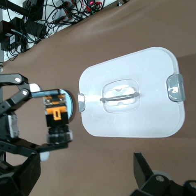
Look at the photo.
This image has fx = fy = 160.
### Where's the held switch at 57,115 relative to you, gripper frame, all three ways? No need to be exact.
2 inches to the left; 1 inch up; 2 inches forward

